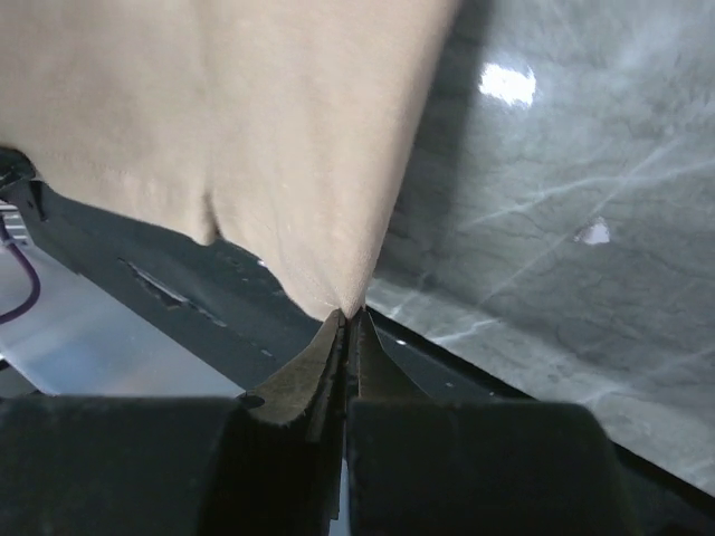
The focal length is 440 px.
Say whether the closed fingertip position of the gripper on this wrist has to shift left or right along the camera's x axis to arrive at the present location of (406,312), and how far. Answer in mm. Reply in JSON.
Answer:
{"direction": "right", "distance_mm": 22}

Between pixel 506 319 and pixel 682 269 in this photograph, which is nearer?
pixel 682 269

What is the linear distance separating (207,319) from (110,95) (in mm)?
134

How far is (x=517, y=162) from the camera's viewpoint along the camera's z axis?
128mm

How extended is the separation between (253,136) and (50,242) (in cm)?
28.3

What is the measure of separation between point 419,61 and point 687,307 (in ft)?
0.334

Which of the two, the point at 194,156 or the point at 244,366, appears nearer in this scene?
the point at 194,156

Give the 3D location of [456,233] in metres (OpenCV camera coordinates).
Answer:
(0.031, -0.011, 0.152)

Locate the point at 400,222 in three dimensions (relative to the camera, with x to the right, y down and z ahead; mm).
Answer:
(13, -16, 162)

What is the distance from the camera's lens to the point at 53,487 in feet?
0.098

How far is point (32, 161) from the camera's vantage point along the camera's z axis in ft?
0.720

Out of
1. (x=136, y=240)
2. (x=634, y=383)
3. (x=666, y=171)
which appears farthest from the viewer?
(x=136, y=240)

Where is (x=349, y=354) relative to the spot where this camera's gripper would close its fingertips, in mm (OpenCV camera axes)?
(1, 2, -46)

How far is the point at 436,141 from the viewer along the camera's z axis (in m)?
0.139

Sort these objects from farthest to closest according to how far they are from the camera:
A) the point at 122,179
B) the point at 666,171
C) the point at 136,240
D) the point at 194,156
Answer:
the point at 136,240 > the point at 122,179 > the point at 194,156 > the point at 666,171

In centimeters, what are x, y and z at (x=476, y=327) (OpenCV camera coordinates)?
(4.2, 2.4, 16.7)

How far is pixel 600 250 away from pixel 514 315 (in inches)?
1.52

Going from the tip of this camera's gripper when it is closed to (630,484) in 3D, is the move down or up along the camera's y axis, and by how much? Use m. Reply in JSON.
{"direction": "down", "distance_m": 0.063}

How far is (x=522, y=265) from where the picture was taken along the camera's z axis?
144mm

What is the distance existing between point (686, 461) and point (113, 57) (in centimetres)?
27.3

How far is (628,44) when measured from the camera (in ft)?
0.332

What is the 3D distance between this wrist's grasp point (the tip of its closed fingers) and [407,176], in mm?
53

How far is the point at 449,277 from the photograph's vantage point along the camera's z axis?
0.533ft

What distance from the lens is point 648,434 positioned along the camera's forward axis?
0.149 m

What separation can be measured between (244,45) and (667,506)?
22.4cm

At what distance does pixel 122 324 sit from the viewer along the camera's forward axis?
36.1cm

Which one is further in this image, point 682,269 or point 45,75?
point 45,75
